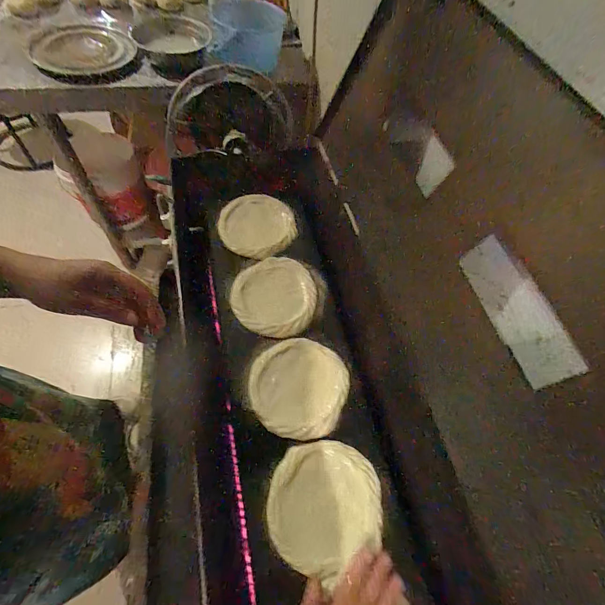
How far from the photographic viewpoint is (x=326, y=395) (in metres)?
0.48

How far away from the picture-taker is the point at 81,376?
123.1 cm

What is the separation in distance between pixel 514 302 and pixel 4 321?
1.45 metres

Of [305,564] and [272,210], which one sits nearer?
[305,564]

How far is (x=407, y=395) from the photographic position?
48.9cm

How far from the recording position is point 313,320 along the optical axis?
1.798 feet

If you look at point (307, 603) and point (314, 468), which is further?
point (314, 468)

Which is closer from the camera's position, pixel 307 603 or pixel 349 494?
pixel 307 603

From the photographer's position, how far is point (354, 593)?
0.37 m

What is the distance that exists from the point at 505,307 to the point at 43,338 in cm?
138.6

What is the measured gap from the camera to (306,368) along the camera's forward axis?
0.50 m

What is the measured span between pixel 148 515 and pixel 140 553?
0.178 feet

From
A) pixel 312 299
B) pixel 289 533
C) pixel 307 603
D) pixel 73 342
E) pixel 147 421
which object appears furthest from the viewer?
pixel 73 342

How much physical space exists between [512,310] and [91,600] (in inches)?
52.10

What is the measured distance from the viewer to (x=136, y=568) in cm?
55.9

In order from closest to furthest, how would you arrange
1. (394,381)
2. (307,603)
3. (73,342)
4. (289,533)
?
(307,603)
(289,533)
(394,381)
(73,342)

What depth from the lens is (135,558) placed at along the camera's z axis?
564 mm

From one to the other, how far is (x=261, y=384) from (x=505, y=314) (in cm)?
32.6

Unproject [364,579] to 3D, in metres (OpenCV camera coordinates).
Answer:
(0.068, 0.304, 0.378)

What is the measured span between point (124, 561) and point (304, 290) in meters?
0.53

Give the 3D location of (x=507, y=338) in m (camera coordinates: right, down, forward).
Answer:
(0.250, 0.044, 0.421)

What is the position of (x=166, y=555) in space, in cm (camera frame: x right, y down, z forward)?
(-22.5, 41.8, 57.0)

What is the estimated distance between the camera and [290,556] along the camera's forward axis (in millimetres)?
386
